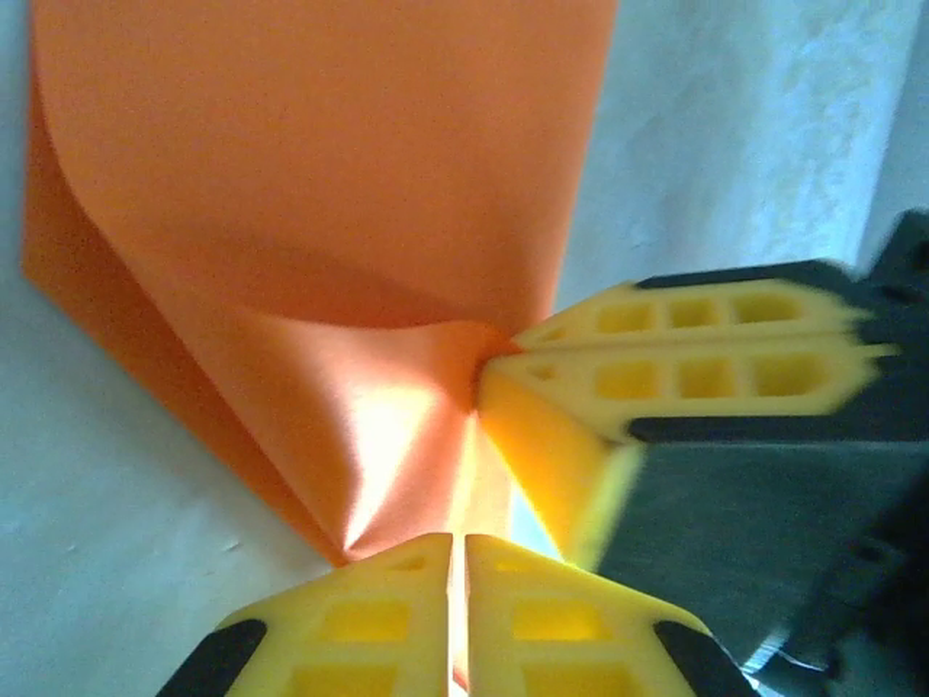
Question: Tell me which way, left or right, the TCP should go for the orange sheet at x=298, y=204.
Answer: left

Question: In the tool frame, what's the up-or-down component of the offset to the orange sheet at x=298, y=204 from the tool axis?
Answer: 2.2 inches up

Question: How far must the jaws travel forward to reach the level of the orange sheet at x=298, y=204?
Answer: 0.3 inches

